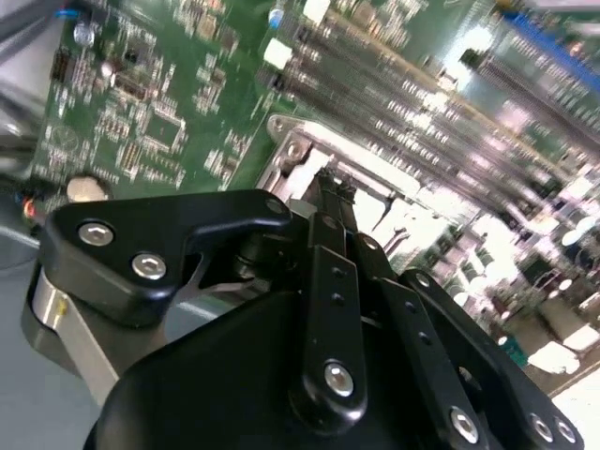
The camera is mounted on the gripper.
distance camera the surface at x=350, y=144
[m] The depth is 0.173 metres.
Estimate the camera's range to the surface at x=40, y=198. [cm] Somewhere near 17.9 centimetres.
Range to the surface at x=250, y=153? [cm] The camera is 17.9 centimetres from the surface at x=250, y=153.
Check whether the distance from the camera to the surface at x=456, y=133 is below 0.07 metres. No.
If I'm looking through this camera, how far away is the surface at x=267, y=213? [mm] I'd say 109 millimetres.
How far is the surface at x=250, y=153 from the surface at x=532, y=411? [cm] The distance is about 14.4 centimetres.
